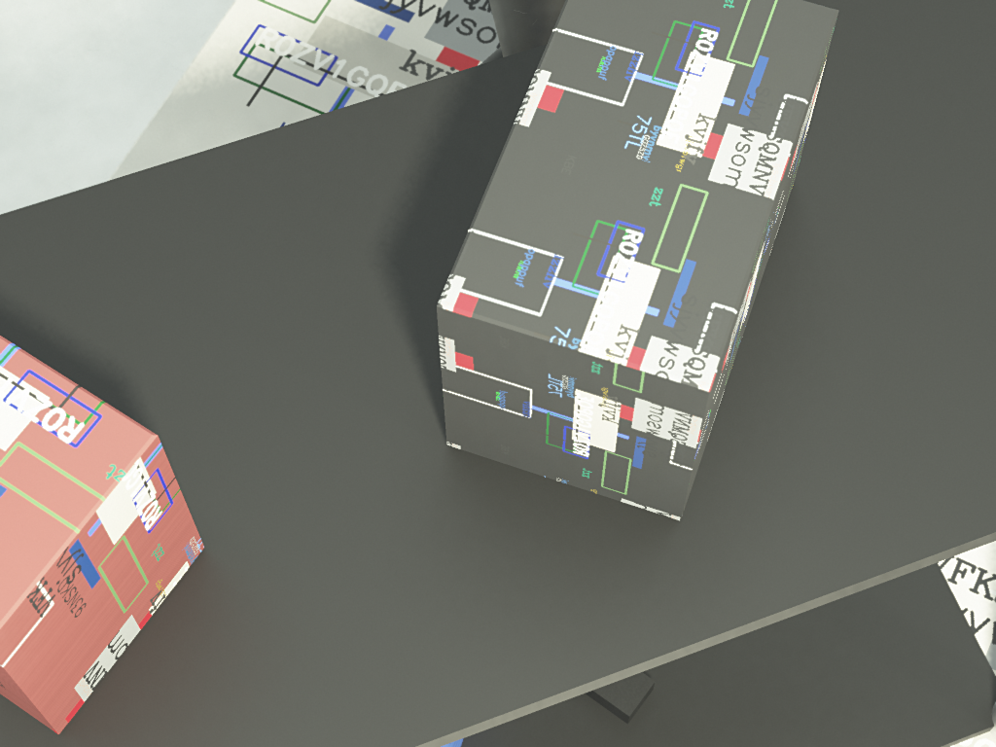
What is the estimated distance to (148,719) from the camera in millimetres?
467

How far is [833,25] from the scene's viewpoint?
0.463m

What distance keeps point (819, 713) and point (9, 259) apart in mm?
399

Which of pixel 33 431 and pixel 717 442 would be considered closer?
pixel 33 431

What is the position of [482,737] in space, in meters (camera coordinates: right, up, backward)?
(-0.006, -0.150, -0.756)

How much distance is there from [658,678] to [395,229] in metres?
0.306

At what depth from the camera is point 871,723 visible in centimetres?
75.8

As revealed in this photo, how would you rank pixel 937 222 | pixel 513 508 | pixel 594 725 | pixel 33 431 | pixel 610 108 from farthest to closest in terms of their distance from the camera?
1. pixel 594 725
2. pixel 937 222
3. pixel 513 508
4. pixel 610 108
5. pixel 33 431

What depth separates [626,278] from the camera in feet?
1.411

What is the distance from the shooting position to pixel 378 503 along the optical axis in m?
0.492

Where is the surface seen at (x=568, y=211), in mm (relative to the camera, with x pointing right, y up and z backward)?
(17, 39, -438)

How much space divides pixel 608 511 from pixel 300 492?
83mm

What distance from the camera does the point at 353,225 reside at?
53.1 centimetres

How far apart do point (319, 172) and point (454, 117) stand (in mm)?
44

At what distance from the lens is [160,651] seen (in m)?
0.475

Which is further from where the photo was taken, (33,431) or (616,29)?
(616,29)

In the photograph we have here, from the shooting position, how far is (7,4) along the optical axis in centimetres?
203.0

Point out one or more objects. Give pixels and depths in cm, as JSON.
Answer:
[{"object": "box", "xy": [628, 239], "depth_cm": 43.5}]
